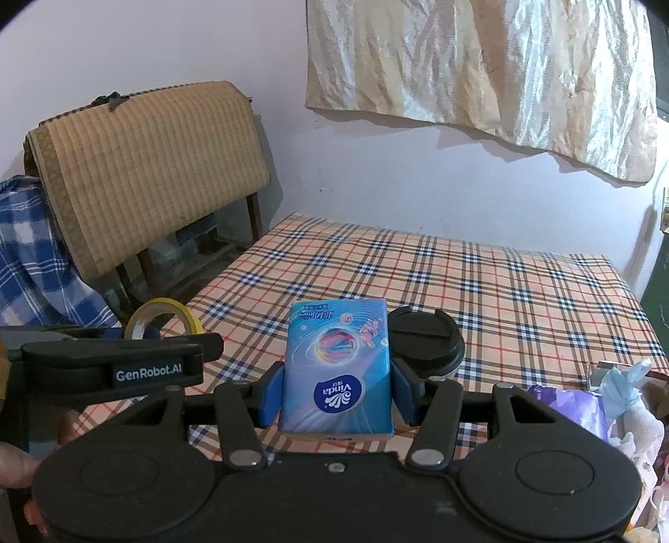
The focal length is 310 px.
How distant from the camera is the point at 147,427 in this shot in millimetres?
61

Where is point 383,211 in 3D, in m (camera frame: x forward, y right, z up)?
(1.115, 0.170, 0.303)

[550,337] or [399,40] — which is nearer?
[550,337]

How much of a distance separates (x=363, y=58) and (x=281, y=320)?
33.60 inches

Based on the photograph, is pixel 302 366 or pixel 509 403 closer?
pixel 509 403

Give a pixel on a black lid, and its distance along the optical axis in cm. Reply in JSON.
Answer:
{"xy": [425, 338], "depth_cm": 25.5}

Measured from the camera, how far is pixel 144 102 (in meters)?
0.634

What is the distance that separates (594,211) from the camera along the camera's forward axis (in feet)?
2.517

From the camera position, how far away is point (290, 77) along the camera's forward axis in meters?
0.931

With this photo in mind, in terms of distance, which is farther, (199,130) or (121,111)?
(199,130)

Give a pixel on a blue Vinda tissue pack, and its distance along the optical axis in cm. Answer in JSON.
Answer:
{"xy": [339, 368], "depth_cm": 12.7}

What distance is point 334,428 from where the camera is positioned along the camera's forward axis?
0.372ft

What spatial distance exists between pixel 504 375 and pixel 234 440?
38.0 cm

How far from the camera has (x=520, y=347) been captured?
1.264 feet

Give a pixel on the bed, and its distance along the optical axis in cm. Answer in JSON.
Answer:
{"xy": [460, 284], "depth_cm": 51.3}

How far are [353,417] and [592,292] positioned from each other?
0.609 m

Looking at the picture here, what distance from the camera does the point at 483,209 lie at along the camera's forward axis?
3.136ft

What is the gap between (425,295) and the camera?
49.7cm

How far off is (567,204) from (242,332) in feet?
3.427

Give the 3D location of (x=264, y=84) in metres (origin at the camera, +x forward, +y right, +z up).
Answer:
(0.977, -0.281, 0.803)
